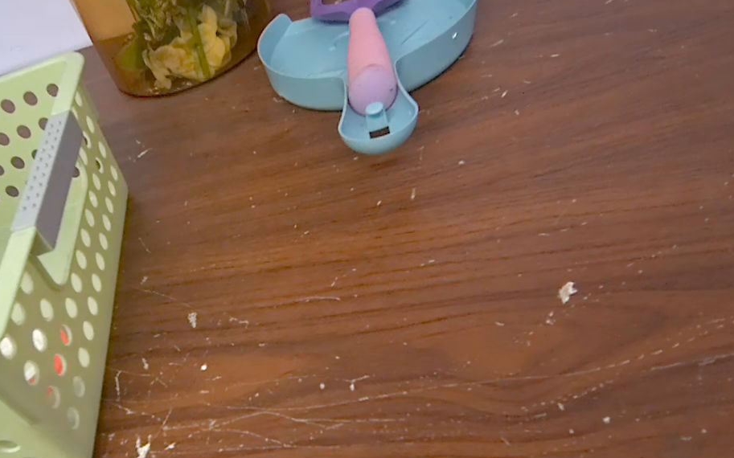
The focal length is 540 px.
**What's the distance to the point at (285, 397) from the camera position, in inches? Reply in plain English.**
The camera sees the point at (285, 397) at a depth of 8.8 in.

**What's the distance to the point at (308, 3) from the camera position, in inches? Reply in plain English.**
The camera sees the point at (308, 3) at a depth of 19.0 in.

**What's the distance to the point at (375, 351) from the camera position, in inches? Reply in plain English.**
The camera sees the point at (375, 351) at a depth of 9.3 in.

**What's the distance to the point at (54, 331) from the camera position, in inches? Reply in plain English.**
The camera sees the point at (54, 331) at a depth of 7.6 in.

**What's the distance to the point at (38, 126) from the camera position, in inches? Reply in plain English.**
The camera sees the point at (38, 126) at a depth of 12.0 in.

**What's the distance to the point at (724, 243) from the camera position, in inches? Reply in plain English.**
The camera sees the point at (724, 243) at a depth of 10.2 in.

